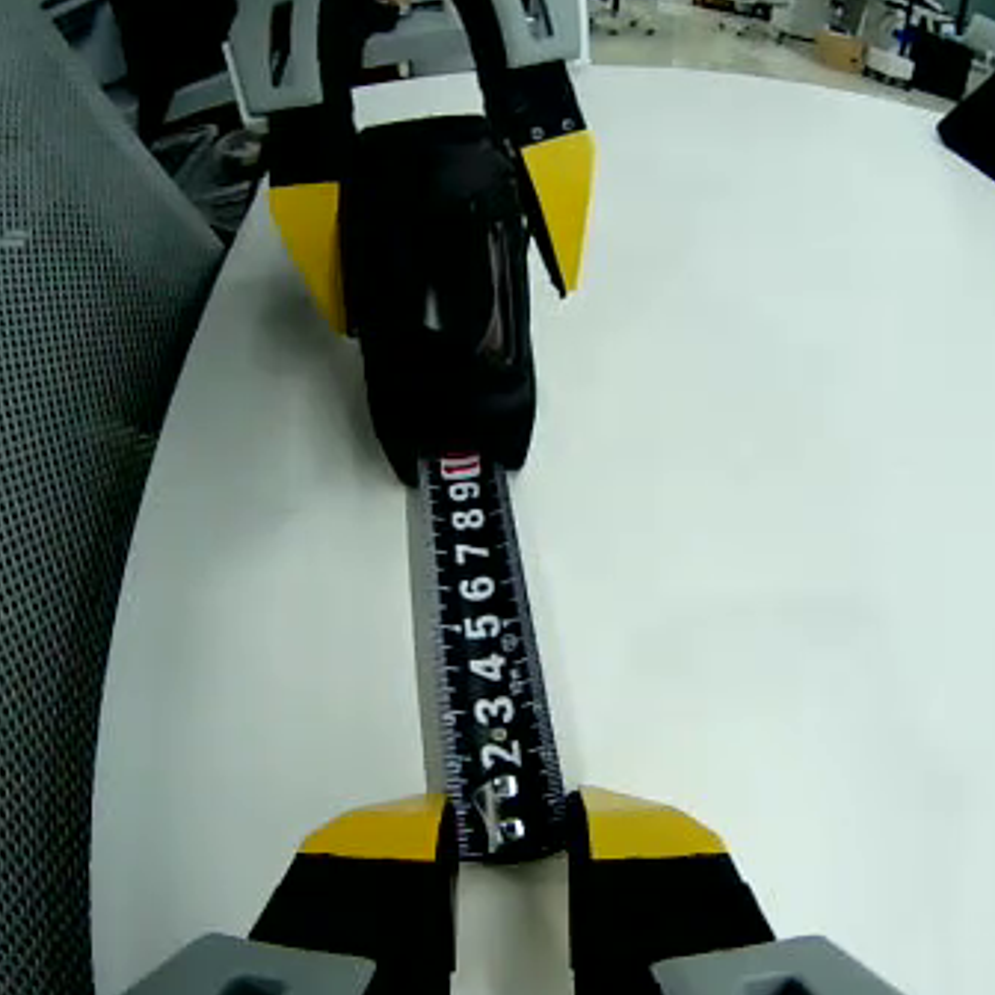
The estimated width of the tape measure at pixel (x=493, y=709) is 2.2 cm.
